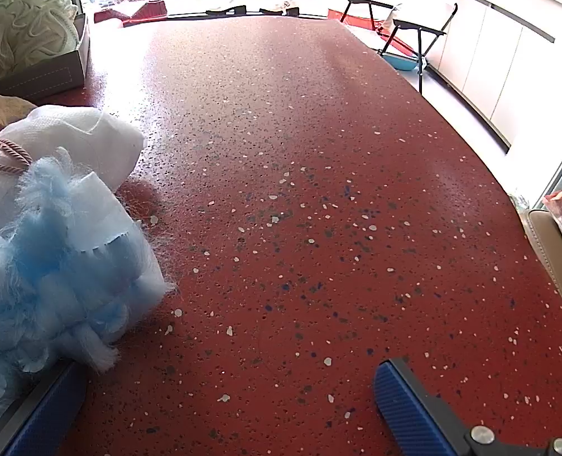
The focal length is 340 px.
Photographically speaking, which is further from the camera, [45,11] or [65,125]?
[45,11]

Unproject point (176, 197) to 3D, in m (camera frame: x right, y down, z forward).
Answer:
(-0.050, -0.015, 0.158)

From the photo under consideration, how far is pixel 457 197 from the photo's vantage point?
0.594ft

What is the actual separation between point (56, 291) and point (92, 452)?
54mm

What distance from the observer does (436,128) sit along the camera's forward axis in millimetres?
233

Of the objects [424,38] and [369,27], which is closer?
[424,38]

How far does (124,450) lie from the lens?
0.082 meters

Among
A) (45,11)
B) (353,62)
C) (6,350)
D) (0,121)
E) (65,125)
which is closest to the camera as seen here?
(6,350)

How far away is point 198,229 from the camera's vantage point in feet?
0.479

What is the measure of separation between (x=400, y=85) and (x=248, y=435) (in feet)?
0.978

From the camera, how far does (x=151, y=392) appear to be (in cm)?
9.7

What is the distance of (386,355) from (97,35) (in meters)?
0.475

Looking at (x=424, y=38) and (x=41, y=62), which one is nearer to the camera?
(x=41, y=62)

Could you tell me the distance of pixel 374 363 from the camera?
0.113 metres

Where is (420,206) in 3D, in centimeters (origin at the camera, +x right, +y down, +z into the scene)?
(7.4, -1.3, 17.1)

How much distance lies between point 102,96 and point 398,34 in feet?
5.216

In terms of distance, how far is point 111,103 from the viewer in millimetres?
221

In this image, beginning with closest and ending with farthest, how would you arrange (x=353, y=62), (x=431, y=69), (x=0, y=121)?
(x=0, y=121) → (x=353, y=62) → (x=431, y=69)

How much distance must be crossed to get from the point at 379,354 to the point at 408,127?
17.0 centimetres

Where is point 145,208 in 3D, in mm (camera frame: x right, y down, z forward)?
(-63, -10, 152)

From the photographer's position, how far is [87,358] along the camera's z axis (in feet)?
0.287

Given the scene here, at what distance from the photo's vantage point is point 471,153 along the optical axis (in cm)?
21.7

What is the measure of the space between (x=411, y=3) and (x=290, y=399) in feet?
7.133
